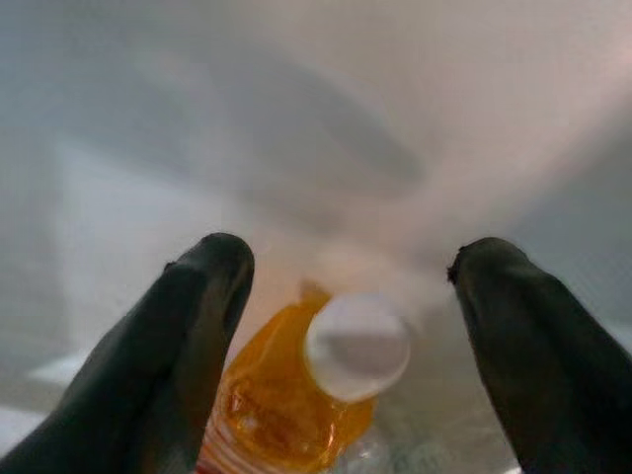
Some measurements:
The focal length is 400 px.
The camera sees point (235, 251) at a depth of 92 millimeters.
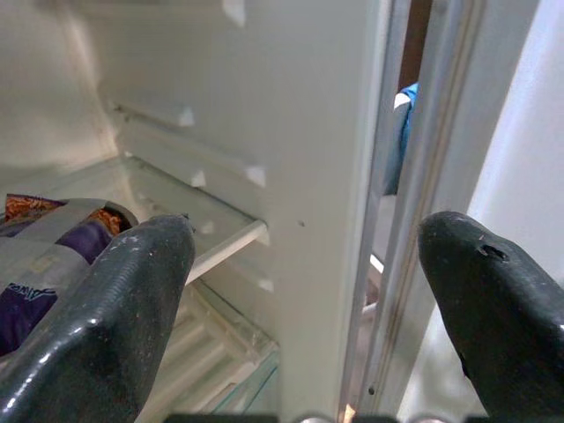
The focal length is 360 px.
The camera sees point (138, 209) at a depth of 498 millimeters.
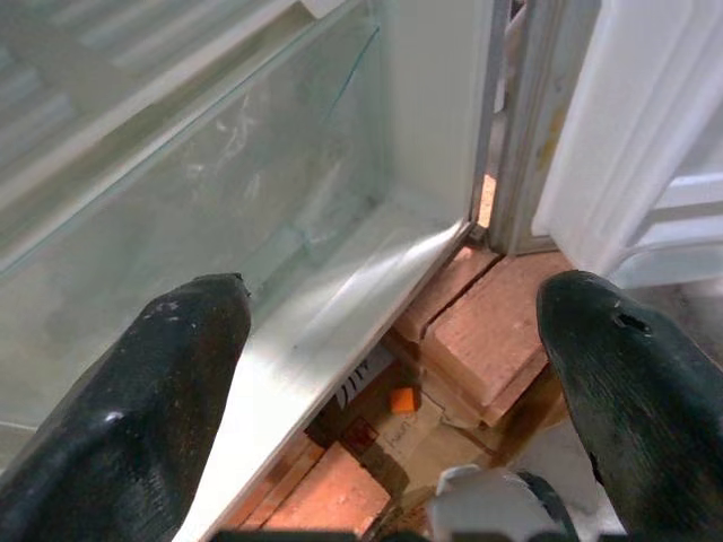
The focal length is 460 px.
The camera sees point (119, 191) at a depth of 244 millimeters.
